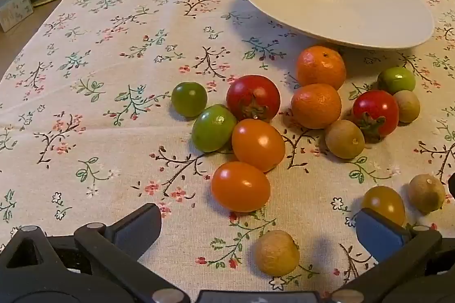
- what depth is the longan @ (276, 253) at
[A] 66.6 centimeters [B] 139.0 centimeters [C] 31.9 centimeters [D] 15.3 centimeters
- [D]
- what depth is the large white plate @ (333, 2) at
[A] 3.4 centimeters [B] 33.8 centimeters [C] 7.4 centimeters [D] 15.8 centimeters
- [B]
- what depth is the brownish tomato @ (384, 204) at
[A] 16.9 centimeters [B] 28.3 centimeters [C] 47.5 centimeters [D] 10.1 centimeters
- [A]
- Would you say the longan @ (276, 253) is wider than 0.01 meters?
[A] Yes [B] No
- [A]
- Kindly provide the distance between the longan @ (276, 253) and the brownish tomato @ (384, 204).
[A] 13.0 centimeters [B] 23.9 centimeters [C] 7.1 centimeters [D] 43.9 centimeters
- [C]
